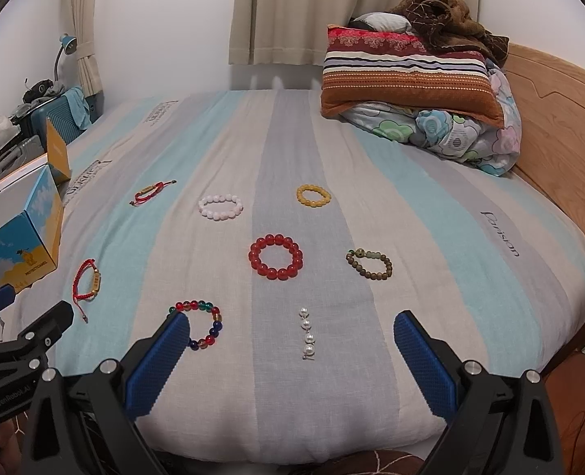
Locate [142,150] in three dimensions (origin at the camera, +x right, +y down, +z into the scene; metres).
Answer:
(-0.458, -0.269, 0.633)

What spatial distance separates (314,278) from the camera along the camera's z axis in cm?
31.6

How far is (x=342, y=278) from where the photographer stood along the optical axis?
31.9cm

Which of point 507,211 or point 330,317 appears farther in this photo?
point 507,211

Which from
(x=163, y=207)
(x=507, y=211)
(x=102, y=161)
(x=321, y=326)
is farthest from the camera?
(x=102, y=161)

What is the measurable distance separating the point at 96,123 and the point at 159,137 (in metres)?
0.675

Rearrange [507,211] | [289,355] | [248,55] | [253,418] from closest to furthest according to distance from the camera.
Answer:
1. [253,418]
2. [289,355]
3. [507,211]
4. [248,55]

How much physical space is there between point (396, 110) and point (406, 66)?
0.172 m

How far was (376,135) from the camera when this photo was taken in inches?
32.30

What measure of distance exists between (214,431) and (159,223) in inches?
12.53

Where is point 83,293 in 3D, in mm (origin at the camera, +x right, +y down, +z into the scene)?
(-296, 76, 257)

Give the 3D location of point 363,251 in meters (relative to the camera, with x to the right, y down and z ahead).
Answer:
(0.100, 0.020, 0.345)

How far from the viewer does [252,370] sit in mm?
225

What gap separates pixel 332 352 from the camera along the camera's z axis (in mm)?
245

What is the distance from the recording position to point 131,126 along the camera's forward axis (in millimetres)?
830

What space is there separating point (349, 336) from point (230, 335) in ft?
0.431

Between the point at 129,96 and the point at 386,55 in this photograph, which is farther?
the point at 129,96

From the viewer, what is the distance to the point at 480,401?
44 mm

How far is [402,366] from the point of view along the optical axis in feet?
0.752

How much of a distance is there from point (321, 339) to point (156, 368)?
0.692 ft

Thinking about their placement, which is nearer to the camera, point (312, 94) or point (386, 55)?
point (386, 55)

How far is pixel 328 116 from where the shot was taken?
88.3 cm

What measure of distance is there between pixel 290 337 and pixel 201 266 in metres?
0.151
